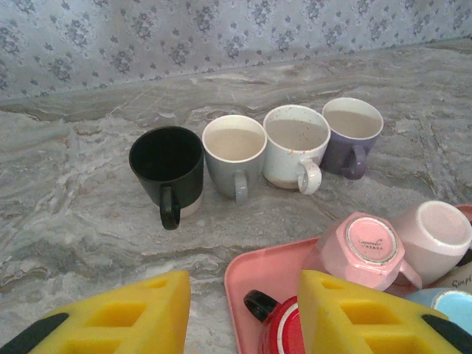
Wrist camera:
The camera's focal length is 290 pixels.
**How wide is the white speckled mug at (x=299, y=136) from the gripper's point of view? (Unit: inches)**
2.9

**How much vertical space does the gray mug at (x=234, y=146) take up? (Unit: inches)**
4.0

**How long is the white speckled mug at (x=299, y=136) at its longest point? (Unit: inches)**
4.7

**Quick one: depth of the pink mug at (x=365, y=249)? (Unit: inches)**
10.3

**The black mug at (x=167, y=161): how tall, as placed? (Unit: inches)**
4.0

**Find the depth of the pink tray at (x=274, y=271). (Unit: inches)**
14.0

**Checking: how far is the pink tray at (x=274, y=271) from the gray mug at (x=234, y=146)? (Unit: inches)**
6.7

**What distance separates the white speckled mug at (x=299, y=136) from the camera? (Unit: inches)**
17.1

